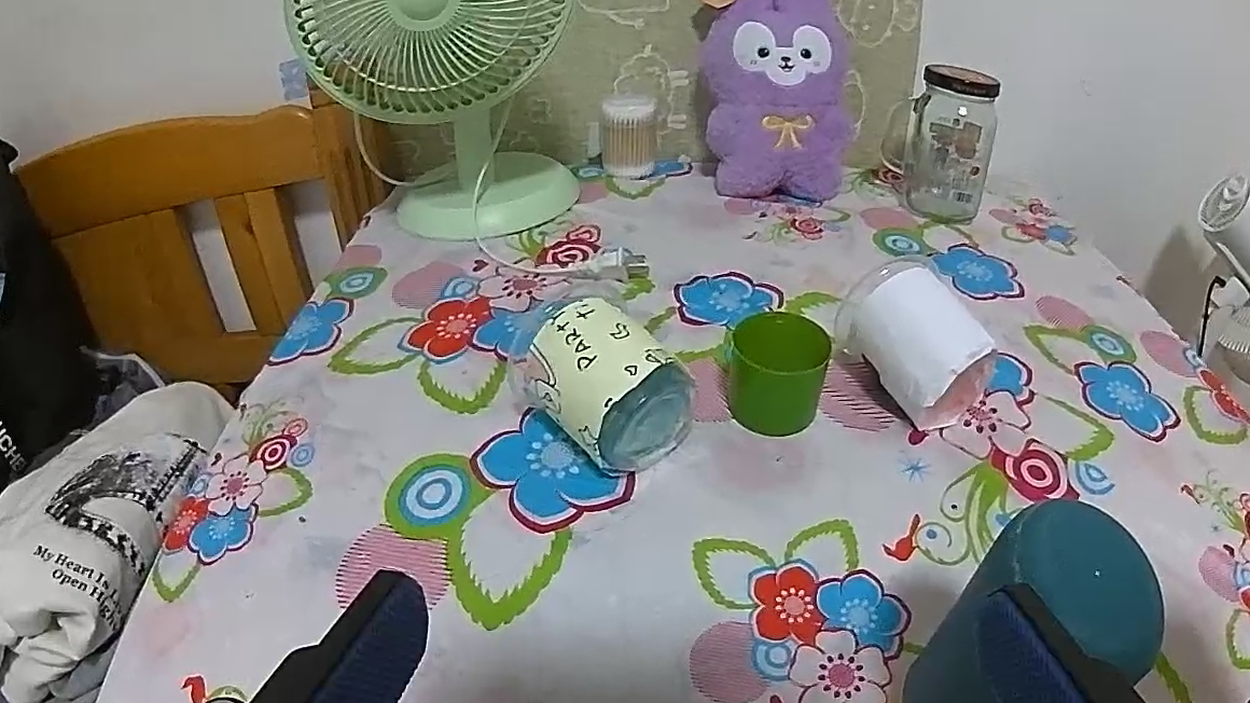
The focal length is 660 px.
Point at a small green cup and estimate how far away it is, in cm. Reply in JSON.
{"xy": [772, 342], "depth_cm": 36.6}
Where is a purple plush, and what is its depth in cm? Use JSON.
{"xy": [783, 128], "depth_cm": 56.5}
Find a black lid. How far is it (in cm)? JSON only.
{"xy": [957, 80], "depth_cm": 50.8}
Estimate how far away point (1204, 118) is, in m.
0.66
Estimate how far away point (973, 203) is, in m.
0.57
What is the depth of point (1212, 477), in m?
0.33
